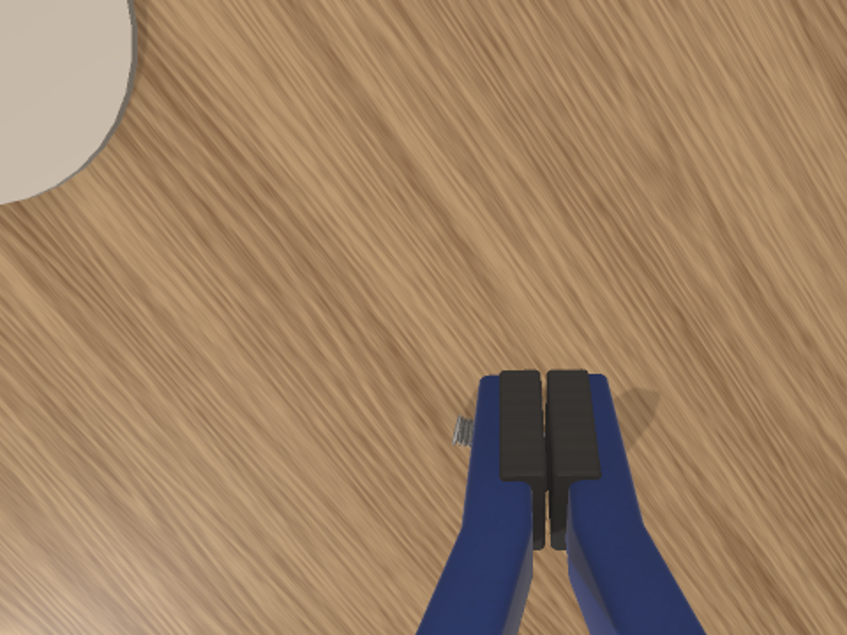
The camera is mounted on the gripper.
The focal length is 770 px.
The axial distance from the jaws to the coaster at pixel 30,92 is 11.5 centimeters.
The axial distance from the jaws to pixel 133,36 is 12.3 centimeters.
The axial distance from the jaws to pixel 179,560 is 5.7 centimeters.
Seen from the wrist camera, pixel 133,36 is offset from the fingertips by 10.9 centimeters left.
